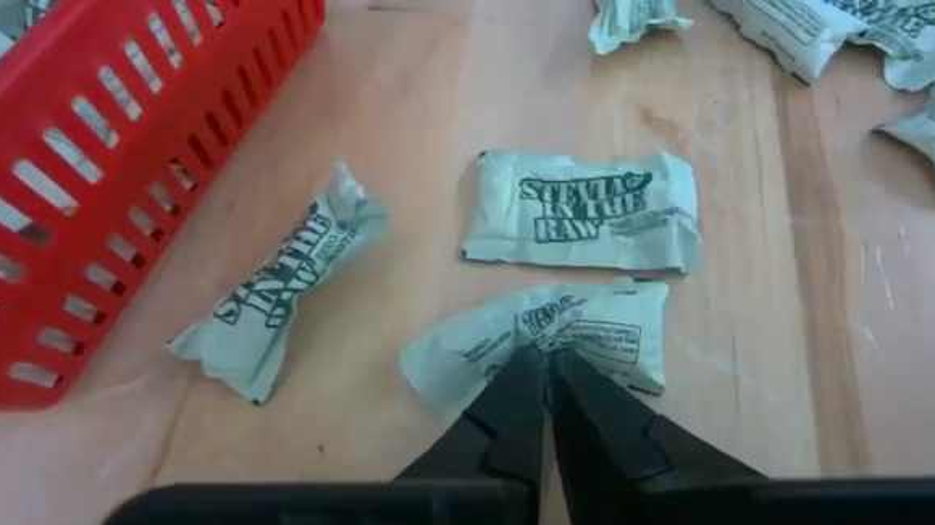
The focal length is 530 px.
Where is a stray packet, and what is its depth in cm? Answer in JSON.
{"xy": [236, 340], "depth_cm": 10.6}
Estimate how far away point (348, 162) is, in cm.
13.5
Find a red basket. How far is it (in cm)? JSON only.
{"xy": [107, 162], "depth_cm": 9.6}
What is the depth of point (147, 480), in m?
0.104
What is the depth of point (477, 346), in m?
0.108
